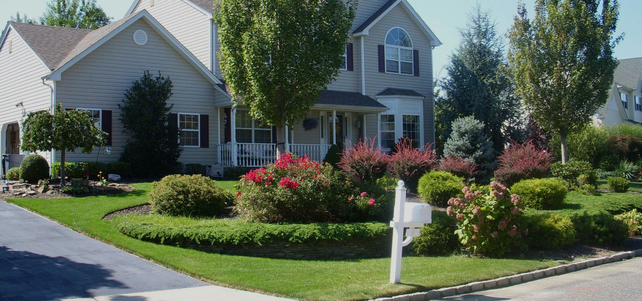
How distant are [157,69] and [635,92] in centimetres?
3954

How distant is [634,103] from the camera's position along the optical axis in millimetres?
43594

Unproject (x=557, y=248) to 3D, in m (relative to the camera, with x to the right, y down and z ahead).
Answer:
(5.05, 2.10, 11.44)

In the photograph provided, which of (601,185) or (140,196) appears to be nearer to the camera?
(140,196)

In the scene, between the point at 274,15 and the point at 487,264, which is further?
the point at 274,15

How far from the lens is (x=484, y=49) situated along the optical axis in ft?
86.3

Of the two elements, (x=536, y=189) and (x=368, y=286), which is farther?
(x=536, y=189)

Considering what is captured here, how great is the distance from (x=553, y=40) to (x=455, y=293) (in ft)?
46.5

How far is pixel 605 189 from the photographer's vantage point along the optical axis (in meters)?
19.0

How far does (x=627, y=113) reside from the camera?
42.8 meters

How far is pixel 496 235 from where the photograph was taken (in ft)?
34.8

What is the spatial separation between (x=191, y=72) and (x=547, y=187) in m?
13.5

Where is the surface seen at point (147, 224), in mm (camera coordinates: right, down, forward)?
(-3545, 1508, 10930)

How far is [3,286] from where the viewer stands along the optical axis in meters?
7.27

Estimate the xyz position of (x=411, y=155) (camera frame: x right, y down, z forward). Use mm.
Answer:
(2731, 157, 16141)

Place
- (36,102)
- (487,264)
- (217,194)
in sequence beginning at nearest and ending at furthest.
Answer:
(487,264)
(217,194)
(36,102)

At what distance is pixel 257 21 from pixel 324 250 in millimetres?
6747

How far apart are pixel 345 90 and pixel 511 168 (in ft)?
32.6

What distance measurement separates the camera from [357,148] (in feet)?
55.8

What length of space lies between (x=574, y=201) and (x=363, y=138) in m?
10.8

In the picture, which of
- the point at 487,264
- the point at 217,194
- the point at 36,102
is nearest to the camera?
the point at 487,264

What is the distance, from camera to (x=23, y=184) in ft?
51.5

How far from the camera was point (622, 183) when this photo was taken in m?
18.4
